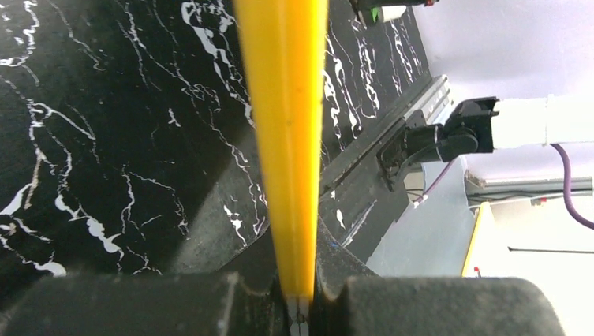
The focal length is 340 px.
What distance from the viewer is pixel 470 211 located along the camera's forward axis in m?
0.837

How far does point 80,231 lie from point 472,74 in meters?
0.781

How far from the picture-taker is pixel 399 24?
0.631m

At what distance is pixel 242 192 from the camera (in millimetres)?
325

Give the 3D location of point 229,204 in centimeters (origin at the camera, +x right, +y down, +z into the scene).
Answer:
(-6.1, 3.4, 31.3)

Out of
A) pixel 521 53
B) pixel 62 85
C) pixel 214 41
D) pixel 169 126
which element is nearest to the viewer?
pixel 62 85

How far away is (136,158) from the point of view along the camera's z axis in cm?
25.6

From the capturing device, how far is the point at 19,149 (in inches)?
8.09

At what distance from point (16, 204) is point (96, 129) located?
0.215 ft

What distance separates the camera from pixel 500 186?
2.616ft

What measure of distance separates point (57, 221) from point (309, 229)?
0.218 meters

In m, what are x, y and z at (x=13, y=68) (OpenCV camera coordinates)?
(-0.170, -0.060, 0.208)

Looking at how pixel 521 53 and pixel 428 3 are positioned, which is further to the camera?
pixel 521 53

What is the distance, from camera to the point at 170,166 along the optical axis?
0.275 meters

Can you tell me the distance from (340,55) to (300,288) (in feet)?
1.453

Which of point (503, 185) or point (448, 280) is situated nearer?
point (448, 280)

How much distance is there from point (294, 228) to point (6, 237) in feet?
0.712

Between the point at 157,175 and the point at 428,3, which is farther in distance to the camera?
the point at 428,3

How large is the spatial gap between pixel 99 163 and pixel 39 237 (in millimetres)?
57

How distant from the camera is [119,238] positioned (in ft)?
0.791

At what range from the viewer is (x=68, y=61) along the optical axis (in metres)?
0.229

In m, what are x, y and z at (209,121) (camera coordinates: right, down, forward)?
(-0.078, -0.042, 0.306)

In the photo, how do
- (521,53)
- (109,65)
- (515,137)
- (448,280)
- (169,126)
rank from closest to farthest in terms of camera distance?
(448,280) → (109,65) → (169,126) → (515,137) → (521,53)
